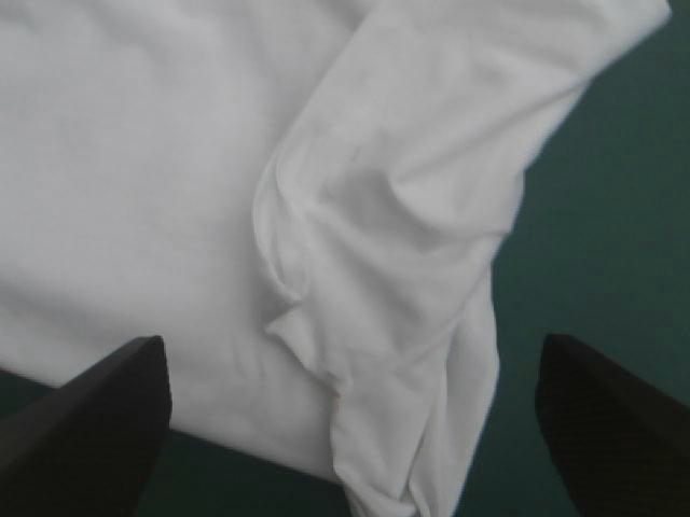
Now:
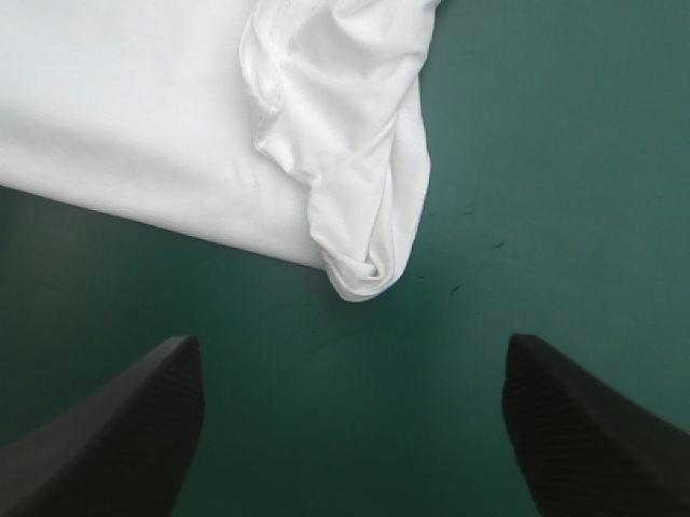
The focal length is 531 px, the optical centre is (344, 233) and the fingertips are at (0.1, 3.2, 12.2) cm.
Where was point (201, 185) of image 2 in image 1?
[187, 368]
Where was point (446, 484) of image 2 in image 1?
out of view
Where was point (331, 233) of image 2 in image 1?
[360, 460]
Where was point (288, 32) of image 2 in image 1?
[321, 176]
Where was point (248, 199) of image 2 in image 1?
[249, 392]
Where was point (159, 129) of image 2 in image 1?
[136, 290]
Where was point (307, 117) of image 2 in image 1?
[339, 298]
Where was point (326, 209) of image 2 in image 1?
[356, 429]
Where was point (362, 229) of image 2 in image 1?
[403, 456]
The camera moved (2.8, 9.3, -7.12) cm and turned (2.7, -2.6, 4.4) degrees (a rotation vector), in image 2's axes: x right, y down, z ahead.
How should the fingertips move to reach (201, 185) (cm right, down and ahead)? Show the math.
In image 1: (187, 368)
Lens distortion: small
Corrected for the turn = (187, 368) rotated by (-2.7, 2.6, -4.4) degrees = (223, 404)
Disparity in y = 404 - 185 = 219 px
Pixels from centre = 404 - 233 = 171 px
Depth = (focal length · move down - pixels from centre · move ahead) / disparity = (531 · 9.3 - 171 · (-7.12)) / 219 = (4938.3 - (-1217.52)) / 219 = 6155.82 / 219 = 28.1 cm
Right of the camera = (x - centre x) · depth / focal length = (201 - 344) · 28.1 / 531 = -7.6 cm
Down from the camera = (y - centre y) · depth / focal length = (185 - 233) · 28.1 / 531 = -2.5 cm
From the fingertips = (right, down, depth) - fingertips = (-7.6, -2.5, 28.1) - (0.1, 3.2, 12.2) = (-7.7, -5.7, 15.9) cm
Between the fingers? no
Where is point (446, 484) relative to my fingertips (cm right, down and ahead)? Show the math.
In image 1: out of view, so can't triangulate
Estimated depth ≈ 28.1 cm
Right of the camera ≈ 5.4 cm
Down from the camera ≈ 13.1 cm
From the fingertips = (right, down, depth) - fingertips = (5.4, 13.1, 28.1) - (0.1, 3.2, 12.2) = (5.3, 9.9, 15.9) cm
Between the fingers? no
